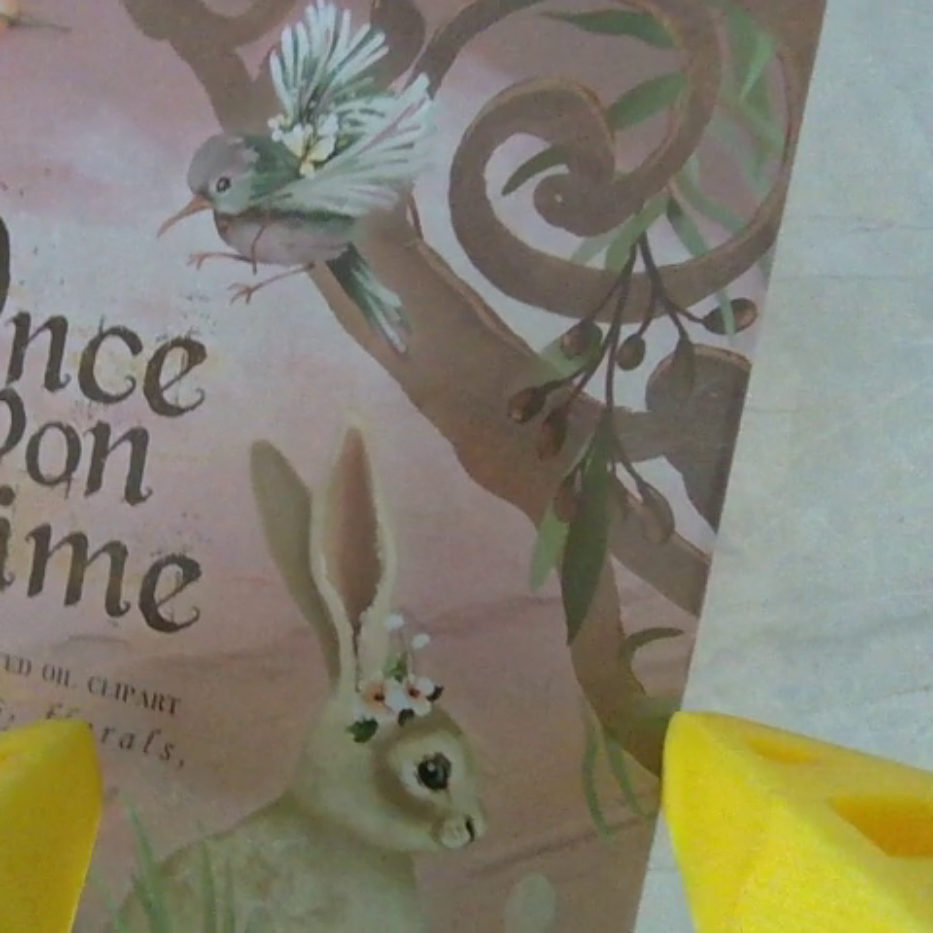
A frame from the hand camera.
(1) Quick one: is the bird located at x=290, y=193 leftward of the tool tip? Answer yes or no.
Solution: Yes.
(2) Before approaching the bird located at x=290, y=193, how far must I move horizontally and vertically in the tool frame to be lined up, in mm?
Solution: Left by 11 millimeters, up by 60 millimeters.
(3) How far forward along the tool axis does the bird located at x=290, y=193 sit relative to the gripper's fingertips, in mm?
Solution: Approx. 41 millimeters.
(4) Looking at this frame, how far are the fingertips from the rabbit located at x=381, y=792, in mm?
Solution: Approx. 10 millimeters.
